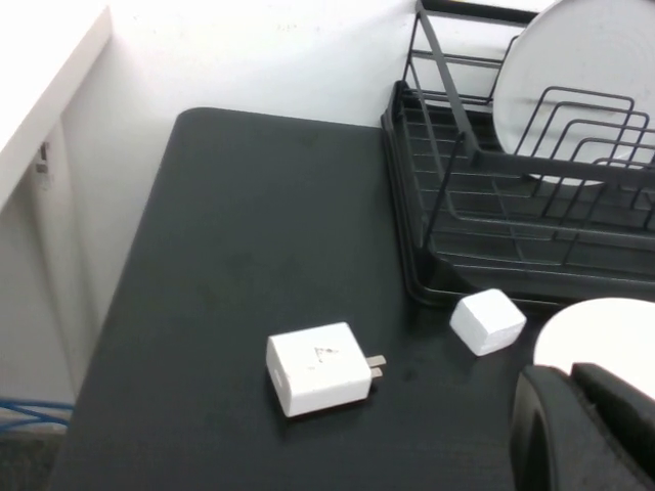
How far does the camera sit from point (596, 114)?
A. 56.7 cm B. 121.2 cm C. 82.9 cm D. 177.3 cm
A
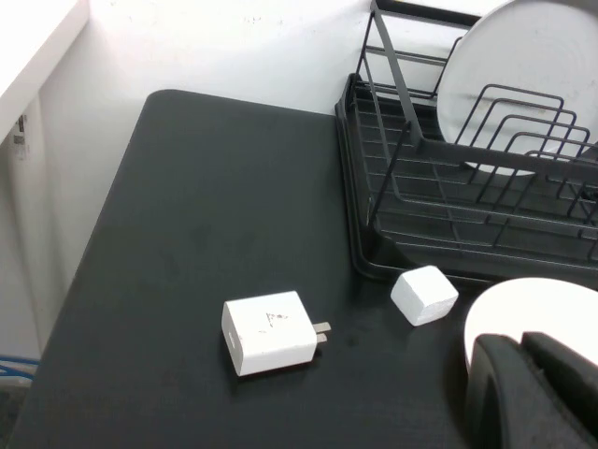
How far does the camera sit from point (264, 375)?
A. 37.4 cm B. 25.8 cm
A
